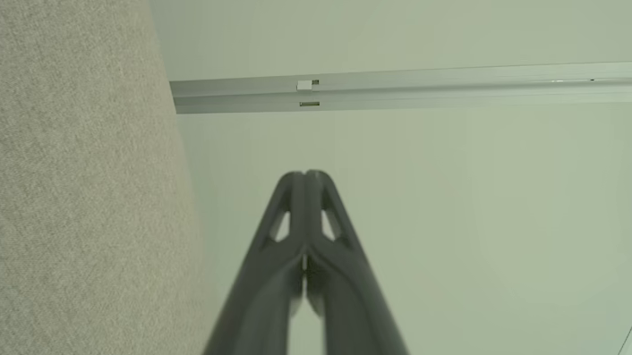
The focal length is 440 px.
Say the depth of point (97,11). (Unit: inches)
10.1 in.
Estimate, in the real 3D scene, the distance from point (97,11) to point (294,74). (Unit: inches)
18.6 in.
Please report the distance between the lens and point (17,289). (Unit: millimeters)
185 mm.
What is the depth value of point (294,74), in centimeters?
71.4 cm.
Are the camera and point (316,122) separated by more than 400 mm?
Yes.
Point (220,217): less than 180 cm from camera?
Yes.
